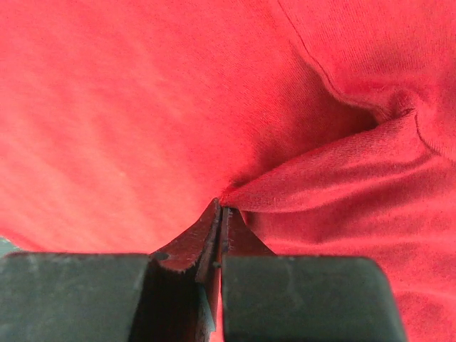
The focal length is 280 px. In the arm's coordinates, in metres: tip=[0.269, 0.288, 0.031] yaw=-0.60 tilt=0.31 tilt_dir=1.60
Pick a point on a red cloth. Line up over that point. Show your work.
Red cloth: at (144, 110)
Where the gripper would land: (228, 189)
Offset right in the picture ≈ -0.041 m
Offset up in the picture ≈ 0.046 m
Picture right, in the arm's axes = (cos(yaw), sin(yaw)) = (cos(-0.60), sin(-0.60)) = (0.825, -0.565)
Picture up, in the arm's axes = (-sin(yaw), cos(yaw)) = (0.565, 0.825)
Move = offset right * picture right + offset up * picture up = -0.041 * (0.825, -0.565) + 0.046 * (0.565, 0.825) = (-0.008, 0.061) m
Target = tip + move = (0.269, 0.288) + (-0.008, 0.061) = (0.261, 0.349) m
Distance to move = sqrt((-0.008)^2 + 0.061^2) = 0.062 m
Lined up before moving (within 0.02 m)? 0.062 >= 0.02, so no
